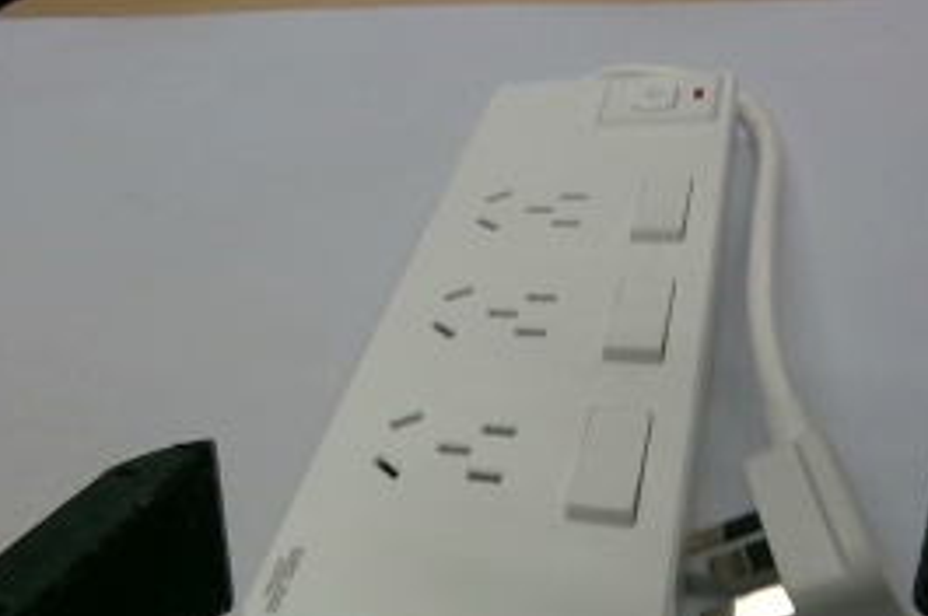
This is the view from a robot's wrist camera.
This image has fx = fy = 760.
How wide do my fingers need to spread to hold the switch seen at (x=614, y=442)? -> 1.3 cm
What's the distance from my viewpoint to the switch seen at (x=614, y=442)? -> 16.5 cm
